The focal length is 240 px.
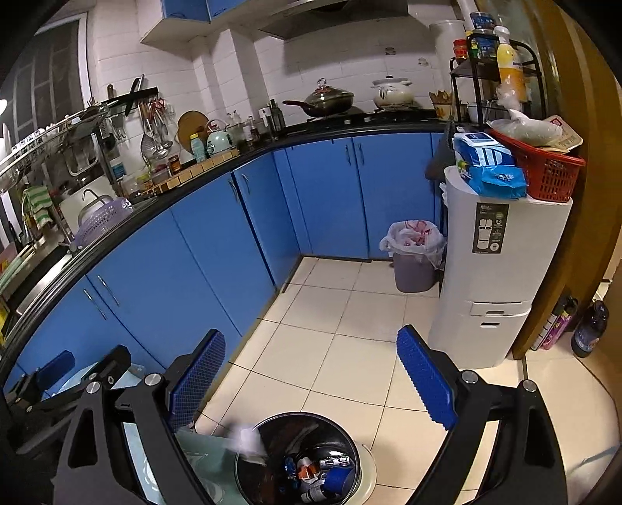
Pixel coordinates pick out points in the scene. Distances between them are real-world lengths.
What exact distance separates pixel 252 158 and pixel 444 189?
0.874 m

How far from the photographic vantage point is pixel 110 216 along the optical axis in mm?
616

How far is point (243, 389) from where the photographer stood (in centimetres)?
90.5

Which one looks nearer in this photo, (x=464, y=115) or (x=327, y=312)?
(x=464, y=115)

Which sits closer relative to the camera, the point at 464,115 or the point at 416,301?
the point at 464,115

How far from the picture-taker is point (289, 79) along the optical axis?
52.70 inches

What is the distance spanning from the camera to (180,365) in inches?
3.09

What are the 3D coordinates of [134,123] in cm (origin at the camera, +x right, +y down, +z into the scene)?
(-96.2, -76.8, 86.5)

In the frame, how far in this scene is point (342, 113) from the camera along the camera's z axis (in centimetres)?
121.9

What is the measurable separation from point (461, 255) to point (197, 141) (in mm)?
1514

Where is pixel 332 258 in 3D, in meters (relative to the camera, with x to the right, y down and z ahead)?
(0.140, -0.035, 1.547)

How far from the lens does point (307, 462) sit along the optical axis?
44.8cm

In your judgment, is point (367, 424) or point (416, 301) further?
point (416, 301)

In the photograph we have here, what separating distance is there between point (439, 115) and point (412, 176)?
39.7 cm

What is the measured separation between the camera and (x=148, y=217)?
0.631 m

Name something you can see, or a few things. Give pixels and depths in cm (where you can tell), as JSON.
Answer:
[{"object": "white wad", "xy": [247, 437], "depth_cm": 34.4}, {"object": "red basket", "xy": [544, 167]}]

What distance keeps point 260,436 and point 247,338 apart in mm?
797

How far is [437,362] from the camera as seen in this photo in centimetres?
7.7
